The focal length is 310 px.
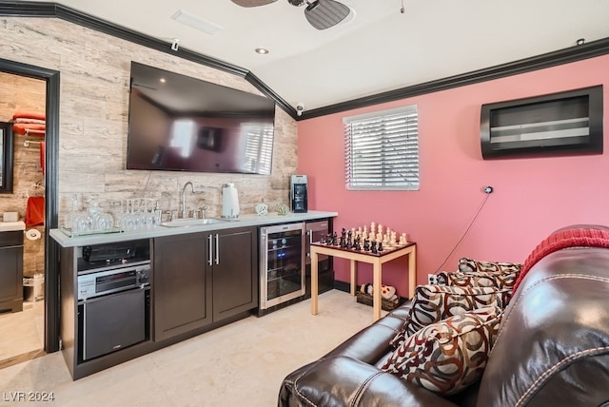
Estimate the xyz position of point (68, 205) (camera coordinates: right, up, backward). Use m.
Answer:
(-1.91, -0.02, -2.49)

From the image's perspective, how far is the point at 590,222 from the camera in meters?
2.35

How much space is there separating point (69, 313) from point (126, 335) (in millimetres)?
403

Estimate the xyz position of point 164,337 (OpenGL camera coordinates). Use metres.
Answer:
(-1.13, -1.08, -2.48)

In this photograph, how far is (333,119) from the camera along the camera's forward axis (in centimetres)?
396

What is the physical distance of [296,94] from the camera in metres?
3.90

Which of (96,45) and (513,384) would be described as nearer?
(513,384)

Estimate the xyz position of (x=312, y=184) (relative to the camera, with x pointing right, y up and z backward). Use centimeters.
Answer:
(11, 27, -427)

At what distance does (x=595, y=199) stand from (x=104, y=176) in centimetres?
396

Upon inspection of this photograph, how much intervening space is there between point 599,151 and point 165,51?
380 cm

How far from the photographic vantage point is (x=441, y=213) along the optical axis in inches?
122

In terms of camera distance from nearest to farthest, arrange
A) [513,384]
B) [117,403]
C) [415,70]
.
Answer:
1. [513,384]
2. [117,403]
3. [415,70]

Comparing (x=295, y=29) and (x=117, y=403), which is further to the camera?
(x=295, y=29)

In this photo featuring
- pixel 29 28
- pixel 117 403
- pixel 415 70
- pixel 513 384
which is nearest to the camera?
pixel 513 384

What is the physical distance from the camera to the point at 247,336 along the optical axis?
274 centimetres

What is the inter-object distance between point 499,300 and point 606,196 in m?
1.77

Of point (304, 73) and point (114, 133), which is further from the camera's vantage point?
point (304, 73)

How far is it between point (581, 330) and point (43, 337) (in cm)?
358

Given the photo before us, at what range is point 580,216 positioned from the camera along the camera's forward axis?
7.78 feet

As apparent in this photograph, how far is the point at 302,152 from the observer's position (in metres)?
4.36

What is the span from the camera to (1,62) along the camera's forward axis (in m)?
2.20

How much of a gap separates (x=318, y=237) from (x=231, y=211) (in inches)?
43.2

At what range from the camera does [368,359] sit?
1369 mm
